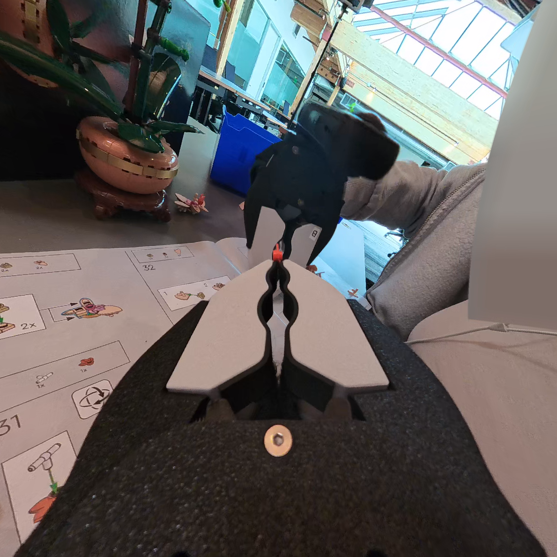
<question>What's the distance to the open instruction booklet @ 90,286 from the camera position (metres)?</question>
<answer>0.168</answer>
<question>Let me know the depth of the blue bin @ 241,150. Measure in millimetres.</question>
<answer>395</answer>
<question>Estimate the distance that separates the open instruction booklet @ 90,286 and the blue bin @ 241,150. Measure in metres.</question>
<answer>0.326</answer>
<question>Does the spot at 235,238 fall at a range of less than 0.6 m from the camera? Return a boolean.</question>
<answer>true</answer>
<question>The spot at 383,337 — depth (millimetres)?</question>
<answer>78</answer>
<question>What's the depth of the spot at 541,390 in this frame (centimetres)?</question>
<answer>14.4</answer>
